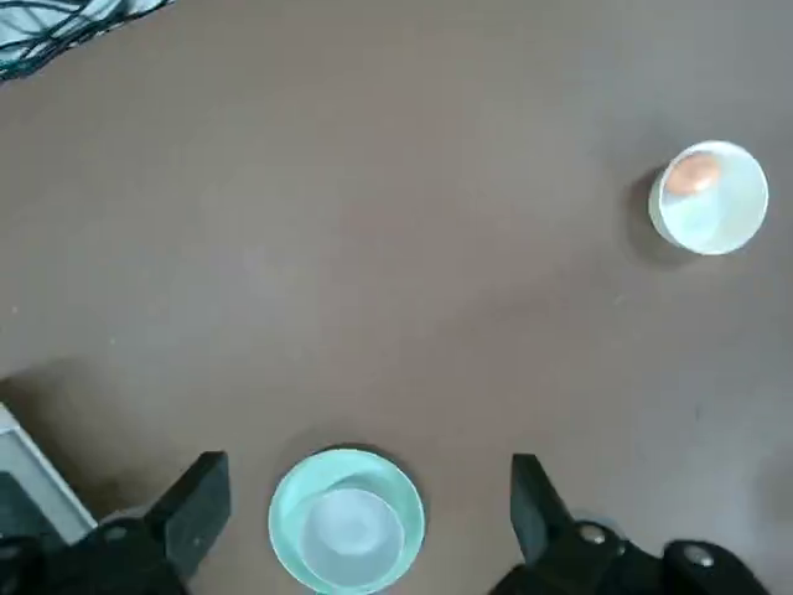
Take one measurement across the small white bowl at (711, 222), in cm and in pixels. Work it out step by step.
True span ≈ 12.5 cm
Edge pixels: (669, 241), (753, 157)
Apparent span = √((753 − 669)² + (241 − 157)²) = 119 px
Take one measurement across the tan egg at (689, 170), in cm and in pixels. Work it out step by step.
True span ≈ 4.2 cm
Edge pixels: (683, 158), (699, 191)
Apparent span = √((699 − 683)² + (191 − 158)²) = 37 px
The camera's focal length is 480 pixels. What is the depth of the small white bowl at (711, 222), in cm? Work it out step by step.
Depth = focal length × true span ÷ apparent span = 480 × 12.5 ÷ 119 = 50.4 cm
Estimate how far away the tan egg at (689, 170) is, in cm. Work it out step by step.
Depth = focal length × true span ÷ apparent span = 480 × 4.2 ÷ 37 = 54.5 cm
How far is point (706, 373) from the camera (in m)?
0.578
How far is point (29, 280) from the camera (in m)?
0.565
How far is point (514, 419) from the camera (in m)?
0.582
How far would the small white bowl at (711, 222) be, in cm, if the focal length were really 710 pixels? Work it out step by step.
Depth = focal length × true span ÷ apparent span = 710 × 12.5 ÷ 119 = 74.6 cm
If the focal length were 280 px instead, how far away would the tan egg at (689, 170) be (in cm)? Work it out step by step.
Depth = focal length × true span ÷ apparent span = 280 × 4.2 ÷ 37 = 31.8 cm
